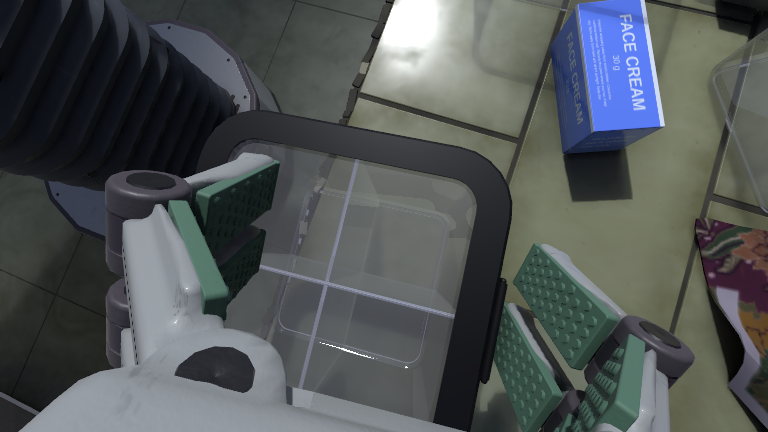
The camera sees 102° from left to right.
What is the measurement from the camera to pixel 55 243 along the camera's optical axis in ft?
3.448

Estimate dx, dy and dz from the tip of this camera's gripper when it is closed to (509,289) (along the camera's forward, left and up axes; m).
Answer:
(0.095, -0.086, -0.034)

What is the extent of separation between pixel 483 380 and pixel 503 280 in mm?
40

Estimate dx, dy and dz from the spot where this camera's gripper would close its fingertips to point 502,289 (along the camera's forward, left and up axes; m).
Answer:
(-0.003, -0.044, -0.011)

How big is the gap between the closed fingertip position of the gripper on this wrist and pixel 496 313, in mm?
46

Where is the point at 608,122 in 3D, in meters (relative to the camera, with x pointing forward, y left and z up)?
(0.189, -0.136, 0.056)

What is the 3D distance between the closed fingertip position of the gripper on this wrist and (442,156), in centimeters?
4.9

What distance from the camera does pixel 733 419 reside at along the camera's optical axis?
19.9 centimetres

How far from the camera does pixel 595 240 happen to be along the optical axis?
22.1 centimetres

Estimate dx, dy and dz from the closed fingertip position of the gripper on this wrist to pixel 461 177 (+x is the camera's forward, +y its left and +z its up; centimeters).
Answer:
(0.3, -3.0, 3.4)

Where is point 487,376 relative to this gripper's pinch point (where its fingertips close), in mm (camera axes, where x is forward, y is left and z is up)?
(-6, -37, -44)

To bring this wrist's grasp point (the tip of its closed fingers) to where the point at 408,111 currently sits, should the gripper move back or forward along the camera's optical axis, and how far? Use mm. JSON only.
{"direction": "forward", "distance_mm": 120}

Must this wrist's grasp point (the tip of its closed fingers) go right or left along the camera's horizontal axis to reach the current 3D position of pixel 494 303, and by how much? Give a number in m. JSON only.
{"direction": "right", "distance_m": 0.041}

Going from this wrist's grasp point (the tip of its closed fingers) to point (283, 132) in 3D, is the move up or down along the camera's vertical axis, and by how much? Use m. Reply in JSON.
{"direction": "up", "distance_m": 0.056}

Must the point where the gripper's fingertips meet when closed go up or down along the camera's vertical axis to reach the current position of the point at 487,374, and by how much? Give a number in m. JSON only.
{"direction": "down", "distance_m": 0.043}

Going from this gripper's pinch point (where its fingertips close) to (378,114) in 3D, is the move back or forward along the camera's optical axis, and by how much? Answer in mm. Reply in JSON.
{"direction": "forward", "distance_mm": 121}

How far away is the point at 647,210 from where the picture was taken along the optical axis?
0.220 metres

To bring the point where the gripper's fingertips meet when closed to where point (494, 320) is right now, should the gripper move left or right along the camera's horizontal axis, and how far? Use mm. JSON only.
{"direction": "right", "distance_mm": 41}
